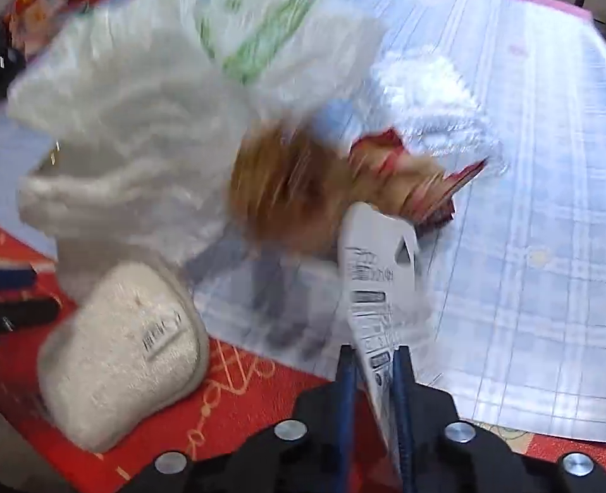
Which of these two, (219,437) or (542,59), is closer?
(219,437)

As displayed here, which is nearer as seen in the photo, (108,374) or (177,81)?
(177,81)

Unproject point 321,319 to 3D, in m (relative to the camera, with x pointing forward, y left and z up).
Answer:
(0.252, -0.012, -0.048)

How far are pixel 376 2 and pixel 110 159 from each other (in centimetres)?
45.1

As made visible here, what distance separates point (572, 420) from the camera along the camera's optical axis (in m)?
0.180

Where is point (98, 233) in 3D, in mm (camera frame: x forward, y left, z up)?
(220, 128, 8)

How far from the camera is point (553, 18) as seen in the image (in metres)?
0.414

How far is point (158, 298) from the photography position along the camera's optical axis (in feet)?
0.732

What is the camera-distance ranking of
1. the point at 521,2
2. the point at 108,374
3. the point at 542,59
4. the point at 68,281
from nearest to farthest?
1. the point at 108,374
2. the point at 68,281
3. the point at 542,59
4. the point at 521,2

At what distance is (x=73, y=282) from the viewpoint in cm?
25.2

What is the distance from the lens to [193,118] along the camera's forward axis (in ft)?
0.671

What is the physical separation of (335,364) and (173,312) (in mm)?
104

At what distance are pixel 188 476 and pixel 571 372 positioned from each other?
235 mm

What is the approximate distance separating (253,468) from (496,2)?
629mm

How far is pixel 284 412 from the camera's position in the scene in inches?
8.89

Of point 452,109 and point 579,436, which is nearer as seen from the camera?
point 579,436

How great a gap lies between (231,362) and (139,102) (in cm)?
16.9

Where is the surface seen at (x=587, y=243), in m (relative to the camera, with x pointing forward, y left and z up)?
(0.234, -0.210, 0.003)

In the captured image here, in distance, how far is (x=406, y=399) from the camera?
0.090m

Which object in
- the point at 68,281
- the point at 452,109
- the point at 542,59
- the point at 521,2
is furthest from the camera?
the point at 521,2

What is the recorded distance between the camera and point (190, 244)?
24.4cm

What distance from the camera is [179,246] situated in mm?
242

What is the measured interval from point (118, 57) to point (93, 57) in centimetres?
1.7
